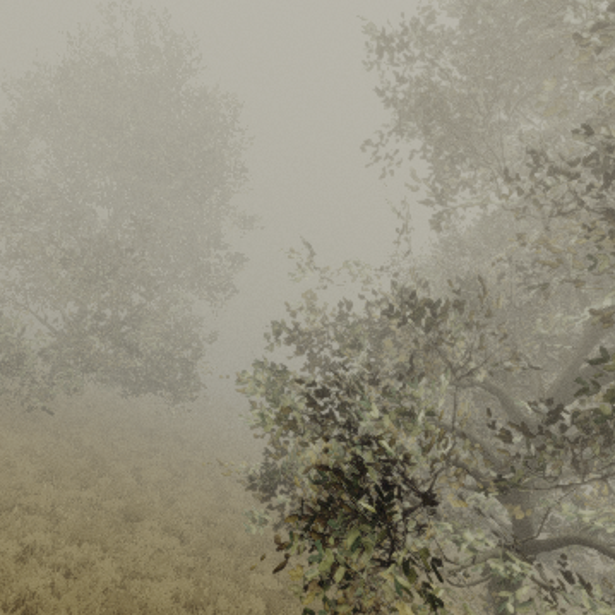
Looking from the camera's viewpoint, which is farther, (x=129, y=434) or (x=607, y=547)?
(x=129, y=434)

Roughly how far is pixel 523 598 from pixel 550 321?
430 inches

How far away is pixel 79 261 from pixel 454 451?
1865 cm

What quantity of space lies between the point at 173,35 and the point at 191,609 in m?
20.8

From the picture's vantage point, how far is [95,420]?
23.2m

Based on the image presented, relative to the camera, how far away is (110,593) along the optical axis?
368 inches

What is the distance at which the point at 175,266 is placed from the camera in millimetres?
26476

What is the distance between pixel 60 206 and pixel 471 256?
18894 millimetres

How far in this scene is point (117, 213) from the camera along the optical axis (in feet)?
83.9

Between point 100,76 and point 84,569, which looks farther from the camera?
point 100,76

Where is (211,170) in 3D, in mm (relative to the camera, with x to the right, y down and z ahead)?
(-4106, -5817, 23954)

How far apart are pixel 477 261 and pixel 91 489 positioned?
12420mm

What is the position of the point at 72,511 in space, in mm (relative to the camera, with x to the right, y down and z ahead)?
(-5589, 4892, 12921)

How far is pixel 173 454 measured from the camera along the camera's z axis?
21.7 metres

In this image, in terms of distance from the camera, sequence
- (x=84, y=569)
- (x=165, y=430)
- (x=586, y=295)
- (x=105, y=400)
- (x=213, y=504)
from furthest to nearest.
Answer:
(x=105, y=400) > (x=165, y=430) > (x=213, y=504) > (x=586, y=295) > (x=84, y=569)

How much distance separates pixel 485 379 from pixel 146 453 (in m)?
13.3

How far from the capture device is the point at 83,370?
21404 millimetres

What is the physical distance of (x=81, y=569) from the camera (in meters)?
9.96

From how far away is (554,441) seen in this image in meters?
7.03

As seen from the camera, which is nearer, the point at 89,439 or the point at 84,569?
the point at 84,569

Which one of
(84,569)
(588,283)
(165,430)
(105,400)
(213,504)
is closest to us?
(84,569)

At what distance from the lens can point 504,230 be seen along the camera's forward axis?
15.6 meters
